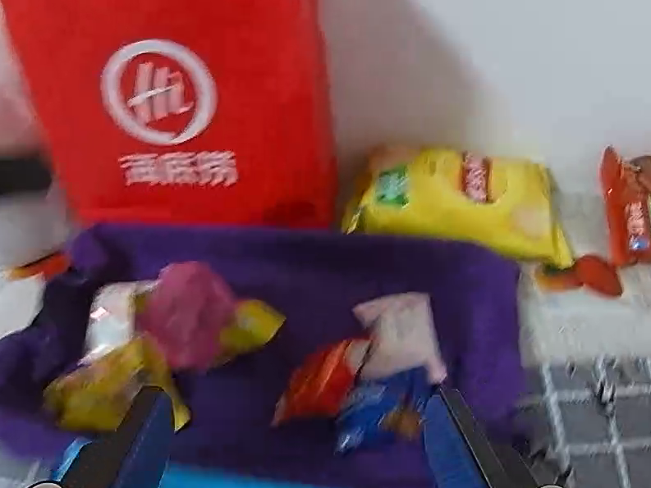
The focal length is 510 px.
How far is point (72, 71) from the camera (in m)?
0.330
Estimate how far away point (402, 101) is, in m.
0.433
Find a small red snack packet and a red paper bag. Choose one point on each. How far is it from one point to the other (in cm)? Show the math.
Small red snack packet: pixel (318, 389), depth ≈ 28.7 cm
Red paper bag: pixel (167, 48), depth ≈ 31.2 cm
Difference across the image ≈ 24.0 cm
Depth difference = 31.2 − 28.7 = 2.5 cm
Total distance = √(difference across the image² + depth difference²) = √(24.0² + 2.5²) = 24.1 cm
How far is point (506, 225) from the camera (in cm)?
38.4
